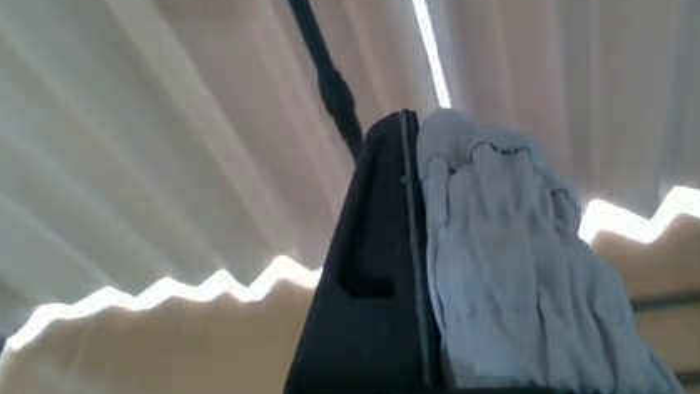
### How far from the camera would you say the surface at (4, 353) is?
Roughly 1.58 m

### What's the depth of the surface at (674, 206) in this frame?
Roughly 1.17 m

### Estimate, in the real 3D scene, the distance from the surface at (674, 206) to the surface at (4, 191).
Roughly 1.42 m

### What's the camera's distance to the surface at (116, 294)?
Roughly 1.52 m

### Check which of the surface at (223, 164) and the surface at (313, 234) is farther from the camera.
The surface at (313, 234)

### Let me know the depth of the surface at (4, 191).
Roughly 1.17 m

